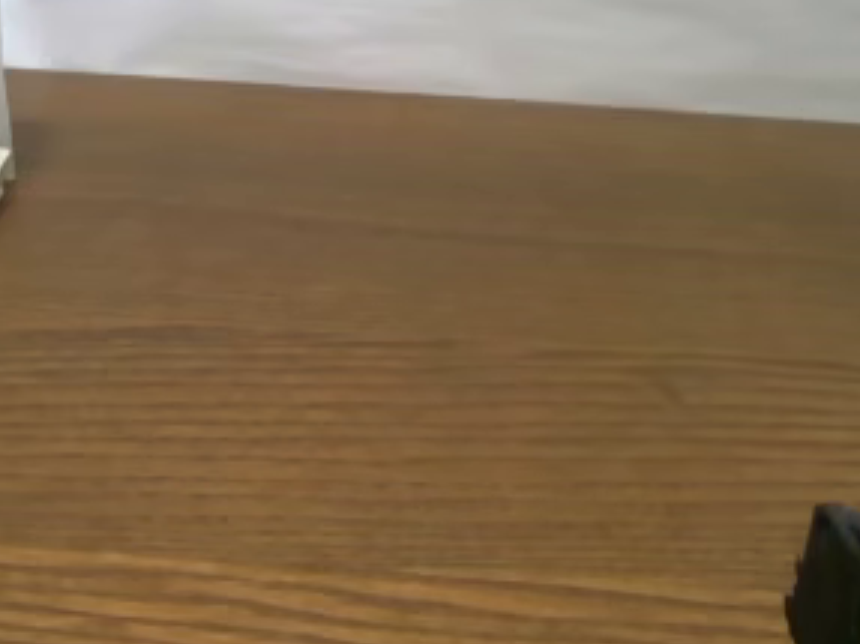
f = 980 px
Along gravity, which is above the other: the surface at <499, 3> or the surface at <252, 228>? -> The surface at <499, 3>.
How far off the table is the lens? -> 9.7 in.
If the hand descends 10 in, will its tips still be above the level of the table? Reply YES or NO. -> NO.
